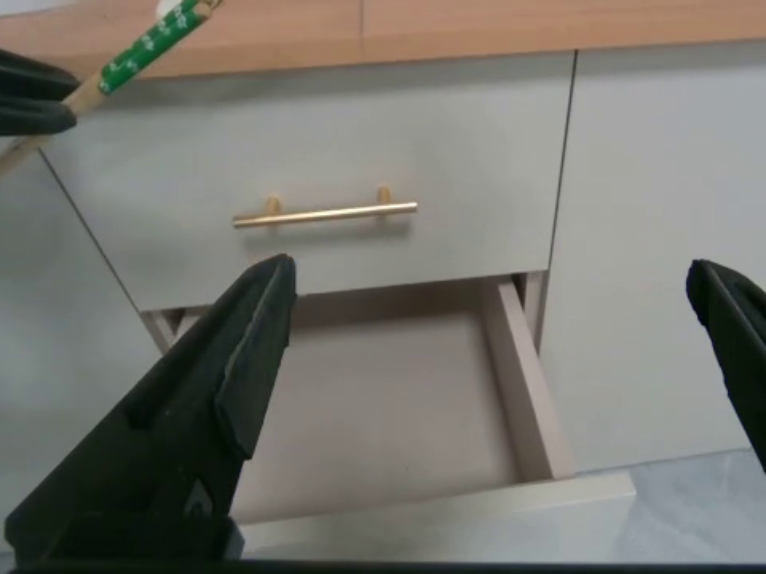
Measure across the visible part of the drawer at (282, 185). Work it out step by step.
Physical span ≈ 37.7 cm
Endpoints: (76, 201), (560, 164)
Span in pixels = √((560 − 76)² + (201 − 164)²) = 485 px
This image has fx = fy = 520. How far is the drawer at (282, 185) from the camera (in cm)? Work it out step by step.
Depth = focal length × physical span / span in pixels = 520 × 37.7 / 485 = 40.4 cm
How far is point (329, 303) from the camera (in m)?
0.69
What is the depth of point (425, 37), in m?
0.33
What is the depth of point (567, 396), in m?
0.66
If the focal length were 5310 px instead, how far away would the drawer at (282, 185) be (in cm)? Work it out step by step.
Depth = focal length × physical span / span in pixels = 5310 × 37.7 / 485 = 412.8 cm
